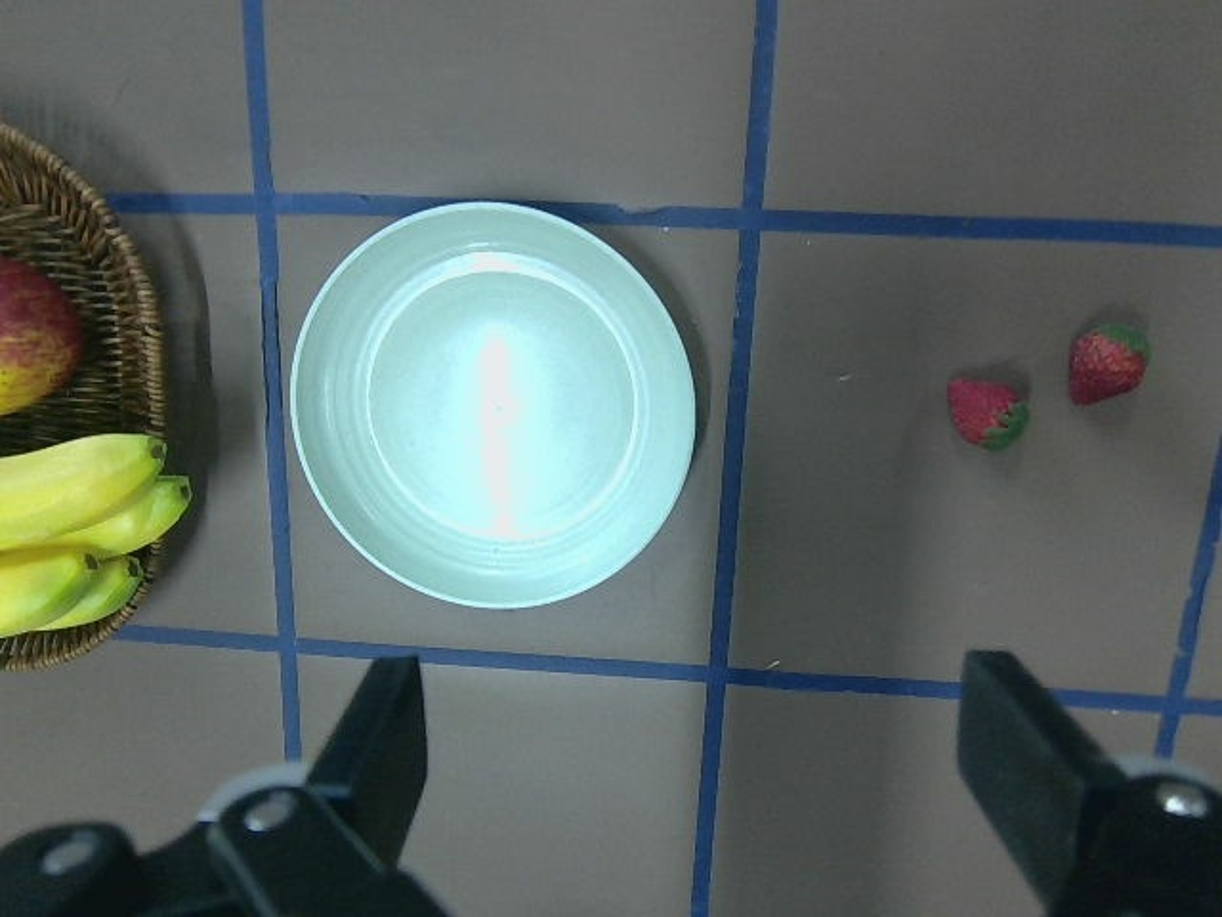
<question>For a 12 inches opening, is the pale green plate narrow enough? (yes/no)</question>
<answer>Yes.</answer>
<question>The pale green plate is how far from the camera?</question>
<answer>Roughly 18 inches from the viewpoint.</answer>
